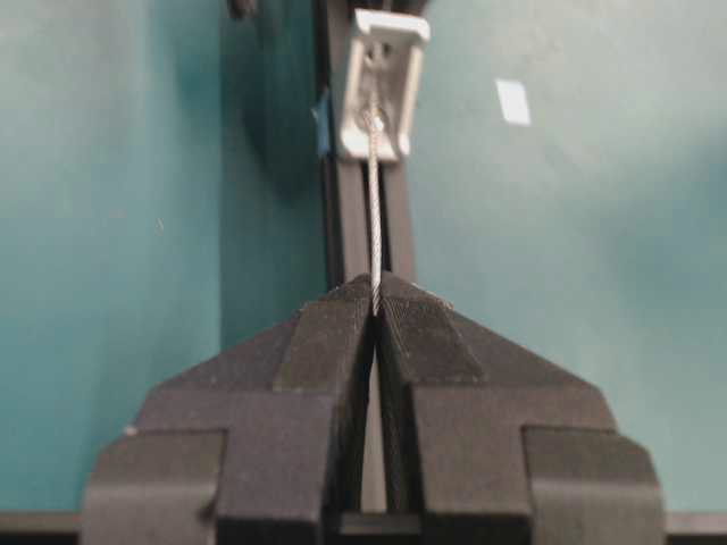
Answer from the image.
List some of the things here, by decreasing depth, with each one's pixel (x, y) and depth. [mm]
white paper piece: [512, 98]; 265 mm
white metal bracket: [385, 49]; 188 mm

